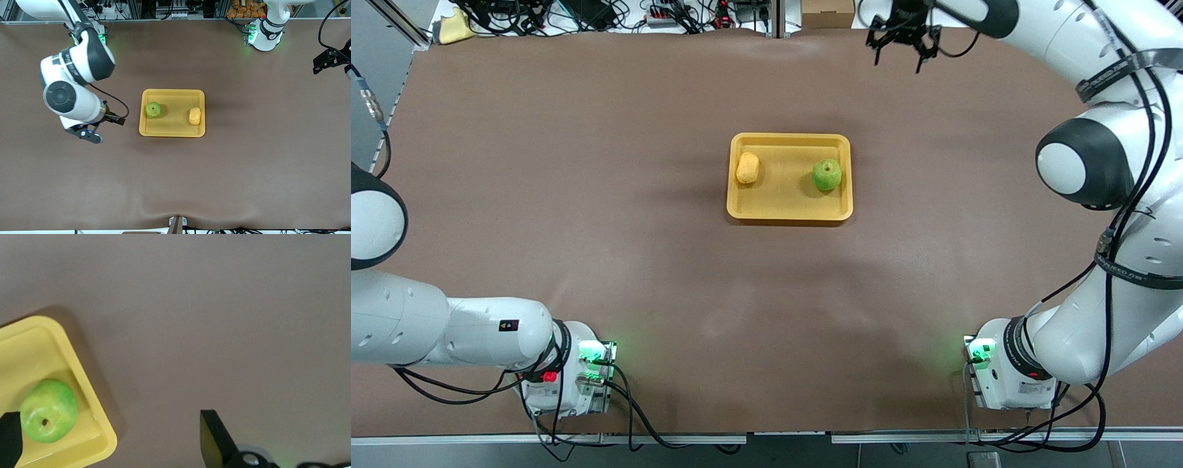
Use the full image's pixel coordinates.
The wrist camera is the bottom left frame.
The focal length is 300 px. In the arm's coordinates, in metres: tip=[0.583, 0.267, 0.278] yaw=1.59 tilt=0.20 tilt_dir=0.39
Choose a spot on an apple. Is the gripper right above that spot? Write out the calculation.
Apple: at (49, 410)
Going straight down, the gripper lands at: (106, 289)
Offset right in the image ~ -0.082 m
Offset up in the image ~ -0.145 m
Image right, in the arm's axes = (cos(yaw), sin(yaw)) = (cos(1.59), sin(1.59)) = (-0.019, 1.000)
Image up, in the arm's axes = (-sin(yaw), cos(yaw)) = (-1.000, -0.019)
Move = offset right * image right + offset up * image up = -0.082 * (-0.019, 1.000) + (-0.145) * (-1.000, -0.019) = (0.147, -0.079) m
Goal = tip + move = (0.583, 0.267) + (0.147, -0.079) = (0.730, 0.188) m
Distance to move = sqrt(0.147**2 + (-0.079)**2) = 0.167 m
Lined up (within 0.02 m)? 0.167 >= 0.02, so no
